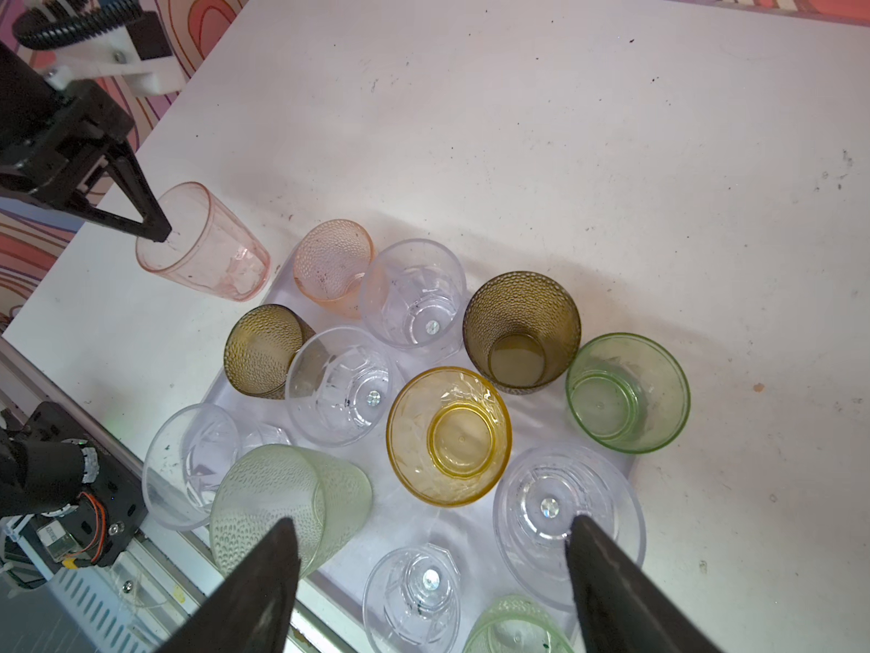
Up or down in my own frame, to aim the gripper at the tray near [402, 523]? down
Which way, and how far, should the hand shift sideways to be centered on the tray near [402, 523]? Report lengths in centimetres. 1.8 cm to the left
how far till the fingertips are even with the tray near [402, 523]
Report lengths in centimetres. ~15.0 cm
